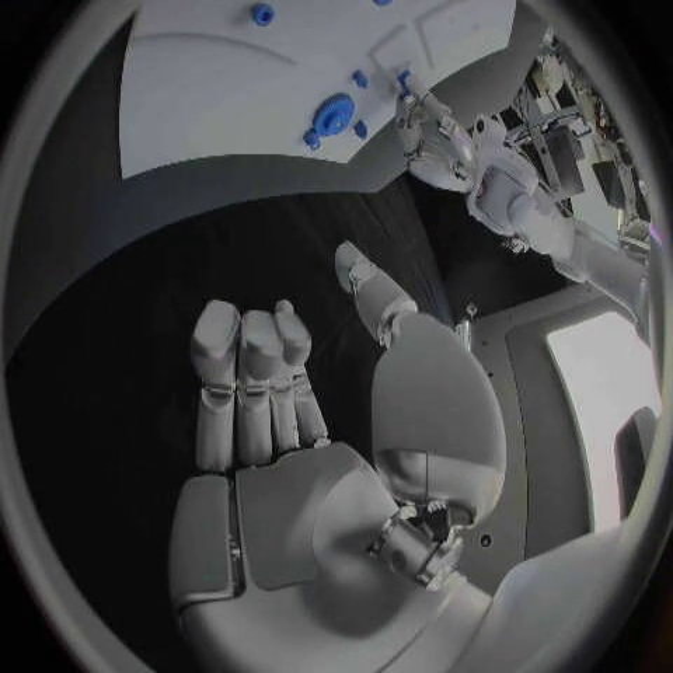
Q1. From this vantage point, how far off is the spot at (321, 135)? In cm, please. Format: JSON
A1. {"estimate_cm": 21.0}

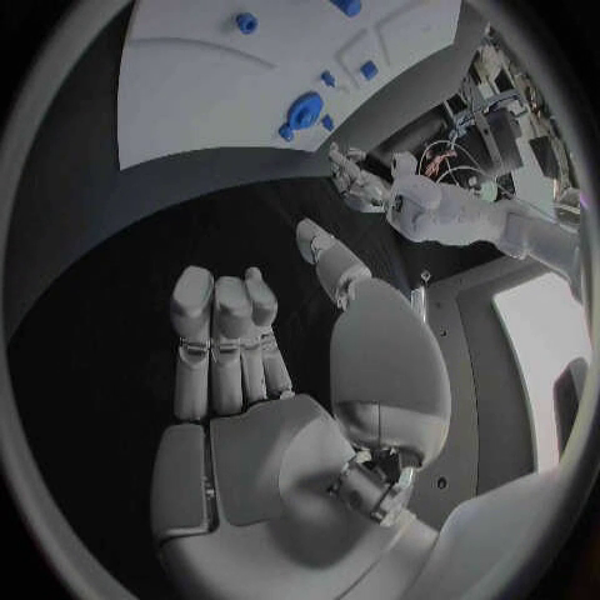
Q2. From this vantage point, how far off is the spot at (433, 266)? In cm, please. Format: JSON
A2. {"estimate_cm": 259.9}

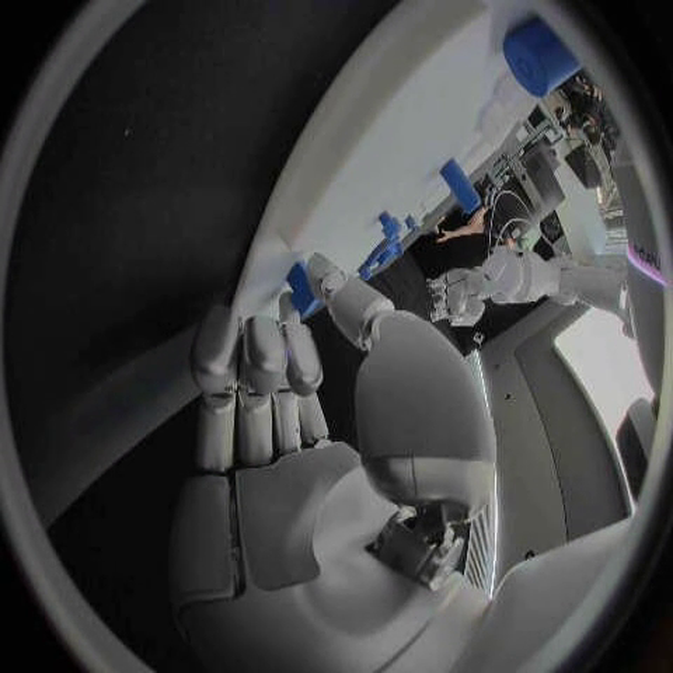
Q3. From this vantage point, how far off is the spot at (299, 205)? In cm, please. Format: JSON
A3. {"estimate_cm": 6.8}

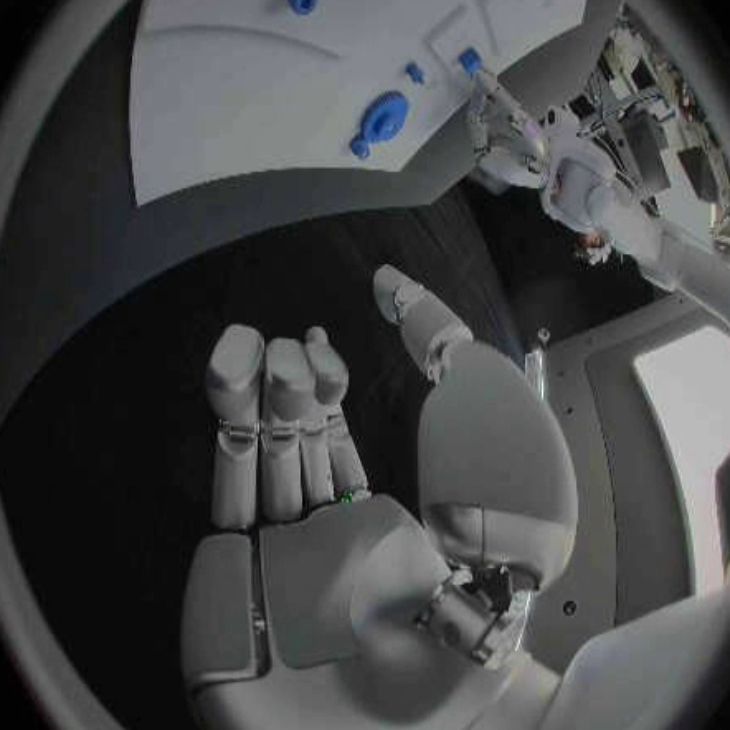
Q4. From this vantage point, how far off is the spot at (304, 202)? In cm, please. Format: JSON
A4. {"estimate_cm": 28.8}

